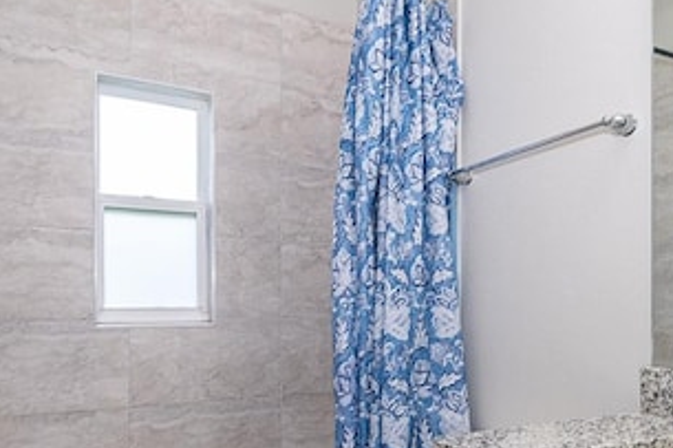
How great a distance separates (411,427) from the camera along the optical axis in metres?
1.62

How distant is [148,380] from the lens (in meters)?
2.22

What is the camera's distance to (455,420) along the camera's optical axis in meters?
1.58

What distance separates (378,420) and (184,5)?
1825mm

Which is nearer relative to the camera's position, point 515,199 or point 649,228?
point 649,228

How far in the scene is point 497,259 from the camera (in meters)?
1.63

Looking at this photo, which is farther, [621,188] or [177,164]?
[177,164]

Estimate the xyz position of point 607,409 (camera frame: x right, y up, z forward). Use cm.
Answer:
(63, -43, 121)

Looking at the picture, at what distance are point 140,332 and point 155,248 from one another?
365mm

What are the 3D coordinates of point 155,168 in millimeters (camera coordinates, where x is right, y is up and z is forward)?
(-727, 200, 2466)

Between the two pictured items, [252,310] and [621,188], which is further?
[252,310]

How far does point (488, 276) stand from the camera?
166 centimetres

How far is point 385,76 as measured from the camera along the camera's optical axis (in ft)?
6.04

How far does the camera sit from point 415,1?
1895 millimetres

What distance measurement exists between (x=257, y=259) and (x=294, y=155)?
0.49 meters

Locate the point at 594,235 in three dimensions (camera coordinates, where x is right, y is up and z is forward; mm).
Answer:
(623, -31, 1316)

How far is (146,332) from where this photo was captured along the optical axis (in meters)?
2.24

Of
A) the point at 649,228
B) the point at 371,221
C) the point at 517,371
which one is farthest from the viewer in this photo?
the point at 371,221

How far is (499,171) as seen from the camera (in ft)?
5.45

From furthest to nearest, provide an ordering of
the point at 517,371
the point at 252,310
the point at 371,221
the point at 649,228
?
the point at 252,310
the point at 371,221
the point at 517,371
the point at 649,228

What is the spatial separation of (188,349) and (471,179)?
4.31 feet

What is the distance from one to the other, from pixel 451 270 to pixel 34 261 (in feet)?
4.91

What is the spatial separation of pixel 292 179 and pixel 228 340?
76cm
